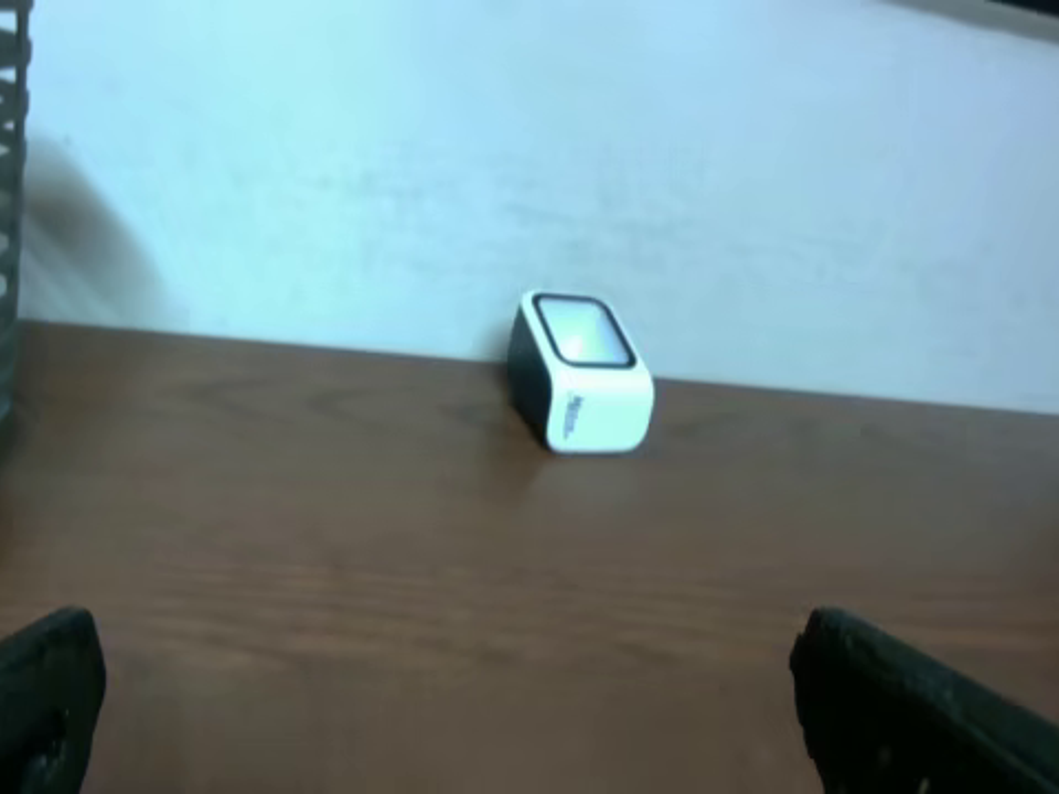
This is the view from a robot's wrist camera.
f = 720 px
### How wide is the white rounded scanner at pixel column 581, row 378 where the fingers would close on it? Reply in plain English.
It's about 11.2 centimetres across.

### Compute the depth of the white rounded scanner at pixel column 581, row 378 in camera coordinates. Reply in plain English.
Roughly 51.9 centimetres.

